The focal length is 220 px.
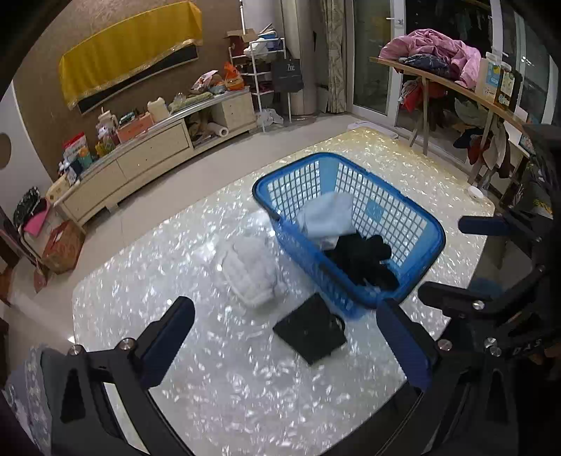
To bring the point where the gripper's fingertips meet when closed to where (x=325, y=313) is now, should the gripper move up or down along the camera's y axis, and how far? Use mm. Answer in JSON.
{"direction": "down", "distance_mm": 83}

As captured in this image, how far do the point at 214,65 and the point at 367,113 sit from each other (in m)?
1.51

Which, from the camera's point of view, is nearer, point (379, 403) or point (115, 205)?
point (379, 403)

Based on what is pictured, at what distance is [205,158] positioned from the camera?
4.937 ft

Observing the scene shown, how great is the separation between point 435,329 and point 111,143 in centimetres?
174.3

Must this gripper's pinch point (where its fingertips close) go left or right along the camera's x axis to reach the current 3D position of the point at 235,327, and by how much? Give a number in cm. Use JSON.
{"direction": "left", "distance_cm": 7.8}

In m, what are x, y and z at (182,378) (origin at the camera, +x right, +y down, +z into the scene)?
(-0.163, 0.231, 0.259)

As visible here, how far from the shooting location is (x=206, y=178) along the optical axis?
52.49 inches

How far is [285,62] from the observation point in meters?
1.28

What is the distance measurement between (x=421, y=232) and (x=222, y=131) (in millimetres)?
1655

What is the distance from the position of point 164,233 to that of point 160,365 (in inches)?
18.18

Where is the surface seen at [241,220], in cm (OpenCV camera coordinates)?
(-9.3, -3.1, 46.2)

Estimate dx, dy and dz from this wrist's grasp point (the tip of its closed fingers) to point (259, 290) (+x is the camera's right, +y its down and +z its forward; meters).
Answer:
(-0.039, 0.054, 0.204)

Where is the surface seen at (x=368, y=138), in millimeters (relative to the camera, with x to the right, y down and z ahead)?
(299, -339, 663)

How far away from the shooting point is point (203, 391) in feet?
0.81

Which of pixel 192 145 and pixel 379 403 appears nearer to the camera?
pixel 379 403

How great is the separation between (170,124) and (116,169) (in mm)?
501

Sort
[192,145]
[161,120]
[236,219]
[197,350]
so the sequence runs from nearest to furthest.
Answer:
[197,350]
[236,219]
[161,120]
[192,145]

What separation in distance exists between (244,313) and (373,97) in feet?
7.28

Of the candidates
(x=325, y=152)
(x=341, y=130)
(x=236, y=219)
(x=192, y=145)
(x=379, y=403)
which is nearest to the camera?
(x=379, y=403)

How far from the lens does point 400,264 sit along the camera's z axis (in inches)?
13.28

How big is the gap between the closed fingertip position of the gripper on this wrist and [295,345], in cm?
19.8

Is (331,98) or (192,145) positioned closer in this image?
(192,145)

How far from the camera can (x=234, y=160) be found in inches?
56.55

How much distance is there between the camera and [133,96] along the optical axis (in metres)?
1.07

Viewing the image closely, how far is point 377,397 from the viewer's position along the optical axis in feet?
0.73

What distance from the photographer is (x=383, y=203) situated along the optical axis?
323 mm
